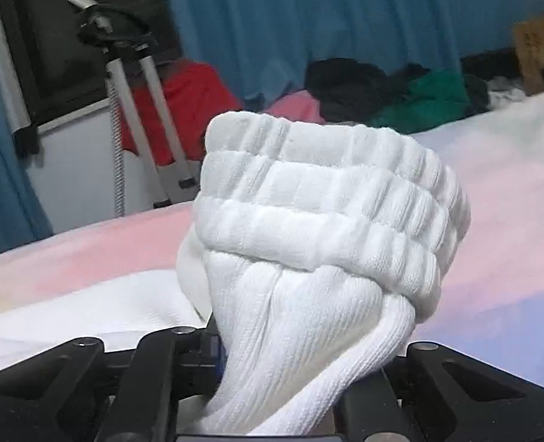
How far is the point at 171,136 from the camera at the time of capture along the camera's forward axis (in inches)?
51.45

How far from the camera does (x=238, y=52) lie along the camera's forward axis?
1.496m

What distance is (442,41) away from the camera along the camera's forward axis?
1439mm

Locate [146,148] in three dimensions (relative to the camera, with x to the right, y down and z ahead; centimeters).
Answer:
(-33.8, -19.6, 115.7)

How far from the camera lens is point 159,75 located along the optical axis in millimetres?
1292

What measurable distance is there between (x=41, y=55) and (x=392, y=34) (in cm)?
143.9

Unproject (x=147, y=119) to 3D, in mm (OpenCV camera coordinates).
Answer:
(-384, -313, 1312)

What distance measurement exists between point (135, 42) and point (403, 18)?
0.928m

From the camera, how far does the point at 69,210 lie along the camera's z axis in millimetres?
1747

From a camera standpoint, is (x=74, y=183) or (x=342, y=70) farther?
(x=74, y=183)

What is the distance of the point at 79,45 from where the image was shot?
5.285 feet

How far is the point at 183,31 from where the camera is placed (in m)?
1.448

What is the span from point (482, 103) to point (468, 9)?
20.87 inches

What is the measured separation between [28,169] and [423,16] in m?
1.700

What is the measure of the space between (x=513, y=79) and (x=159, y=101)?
1247mm

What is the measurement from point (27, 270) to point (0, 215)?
4.352 feet

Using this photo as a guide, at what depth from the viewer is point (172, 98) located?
1.286 metres

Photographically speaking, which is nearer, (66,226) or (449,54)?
(449,54)

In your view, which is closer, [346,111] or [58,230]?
[346,111]

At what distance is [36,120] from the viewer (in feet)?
5.489

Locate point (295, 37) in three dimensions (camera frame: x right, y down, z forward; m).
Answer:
(0.085, -0.646, 1.482)
